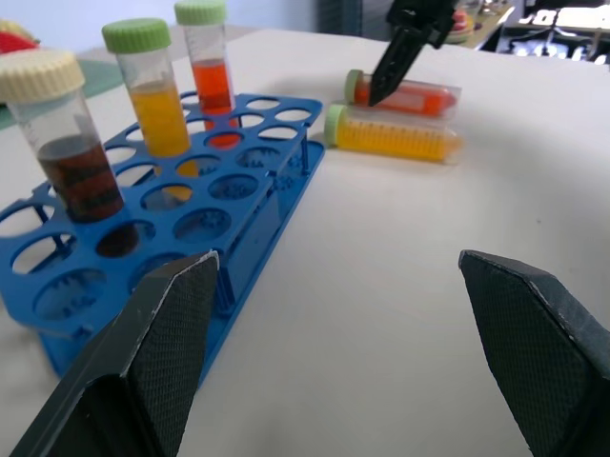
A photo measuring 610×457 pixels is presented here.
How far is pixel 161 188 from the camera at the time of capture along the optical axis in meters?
0.216

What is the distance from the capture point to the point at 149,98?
0.219 metres

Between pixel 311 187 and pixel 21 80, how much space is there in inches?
7.41

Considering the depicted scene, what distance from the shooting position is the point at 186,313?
0.079 meters

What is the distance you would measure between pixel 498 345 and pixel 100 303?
13.9 centimetres

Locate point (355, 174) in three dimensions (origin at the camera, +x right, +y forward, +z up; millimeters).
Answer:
(40, 302, 45)

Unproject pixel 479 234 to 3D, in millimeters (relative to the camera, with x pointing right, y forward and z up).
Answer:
(111, 238, -3)

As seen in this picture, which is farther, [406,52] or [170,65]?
[406,52]

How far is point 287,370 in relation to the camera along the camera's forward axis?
6.74 inches

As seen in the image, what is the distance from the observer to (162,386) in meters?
0.066

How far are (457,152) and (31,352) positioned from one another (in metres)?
0.315

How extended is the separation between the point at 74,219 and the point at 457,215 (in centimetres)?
22.9

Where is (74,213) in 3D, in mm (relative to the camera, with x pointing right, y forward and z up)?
(-114, 185, 8)

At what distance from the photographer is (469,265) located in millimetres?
98

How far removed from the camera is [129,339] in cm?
6.1

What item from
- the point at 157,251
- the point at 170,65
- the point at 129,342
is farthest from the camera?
the point at 170,65

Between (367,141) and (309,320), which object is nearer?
(309,320)

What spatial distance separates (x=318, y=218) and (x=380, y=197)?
5.1cm

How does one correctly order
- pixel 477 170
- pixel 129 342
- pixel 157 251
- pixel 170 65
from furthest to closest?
pixel 477 170, pixel 170 65, pixel 157 251, pixel 129 342

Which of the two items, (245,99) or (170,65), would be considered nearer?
(170,65)

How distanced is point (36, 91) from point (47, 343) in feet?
0.390

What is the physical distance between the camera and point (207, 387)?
166mm

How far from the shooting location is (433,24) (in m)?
0.332
